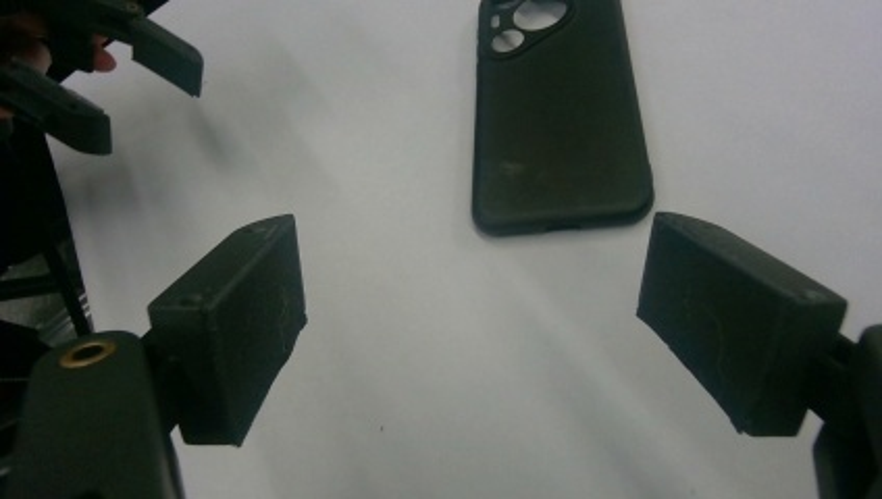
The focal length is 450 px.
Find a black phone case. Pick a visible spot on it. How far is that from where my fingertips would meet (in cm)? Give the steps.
Where the fingertips would meet: at (476, 275), depth ≈ 11.2 cm
Black phone case: at (562, 161), depth ≈ 20.3 cm
Ahead = object depth - fingertip depth = 20.3 - 11.2 = 9.1 cm
Right of the fingertips ≈ 4.6 cm
Down from the fingertips ≈ -4.6 cm
Straight-line distance = √(ahead² + right² + down²) = √(9.1² + 4.6² + (-4.6)²) = 11.2 cm
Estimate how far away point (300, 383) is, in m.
0.204
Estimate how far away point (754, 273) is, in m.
0.074
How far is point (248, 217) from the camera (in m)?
0.263
